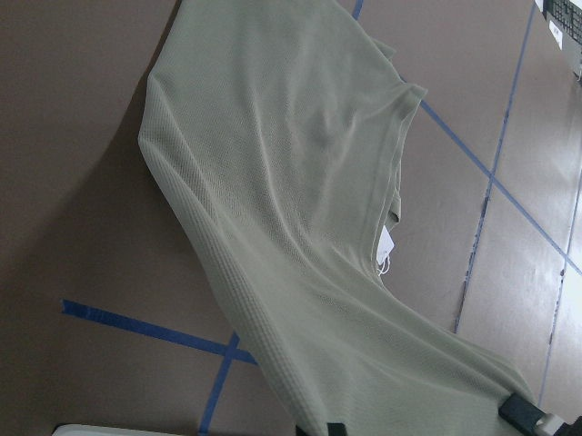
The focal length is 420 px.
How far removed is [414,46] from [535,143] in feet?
1.391

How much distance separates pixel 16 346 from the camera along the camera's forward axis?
29.8cm

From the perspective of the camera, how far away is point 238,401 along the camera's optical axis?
417 millimetres

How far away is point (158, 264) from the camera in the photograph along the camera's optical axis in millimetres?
362

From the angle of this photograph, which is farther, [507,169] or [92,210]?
[507,169]

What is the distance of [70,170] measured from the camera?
318mm

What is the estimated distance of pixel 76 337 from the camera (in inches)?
12.71

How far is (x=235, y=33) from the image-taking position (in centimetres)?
40.0

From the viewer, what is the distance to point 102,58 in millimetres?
330

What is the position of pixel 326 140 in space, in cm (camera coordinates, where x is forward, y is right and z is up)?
(48.0, 3.9, 9.1)

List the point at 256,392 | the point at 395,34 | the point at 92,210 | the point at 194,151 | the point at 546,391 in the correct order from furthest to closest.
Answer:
1. the point at 546,391
2. the point at 395,34
3. the point at 256,392
4. the point at 194,151
5. the point at 92,210

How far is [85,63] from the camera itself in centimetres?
32.2

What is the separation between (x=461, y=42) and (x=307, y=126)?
367 millimetres

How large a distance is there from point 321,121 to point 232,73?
12.0cm

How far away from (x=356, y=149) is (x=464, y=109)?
26.9cm

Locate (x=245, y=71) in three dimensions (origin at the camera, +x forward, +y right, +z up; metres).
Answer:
(0.408, -0.045, 0.144)

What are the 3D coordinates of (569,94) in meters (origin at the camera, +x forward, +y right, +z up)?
(0.961, 0.636, 0.289)

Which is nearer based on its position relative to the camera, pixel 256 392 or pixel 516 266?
pixel 256 392

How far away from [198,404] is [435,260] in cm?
40.1

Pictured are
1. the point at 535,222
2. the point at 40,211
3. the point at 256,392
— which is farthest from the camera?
the point at 535,222

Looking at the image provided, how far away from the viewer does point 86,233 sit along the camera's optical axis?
1.070 ft

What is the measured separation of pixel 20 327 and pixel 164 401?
0.440 ft

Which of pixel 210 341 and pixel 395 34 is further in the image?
pixel 395 34
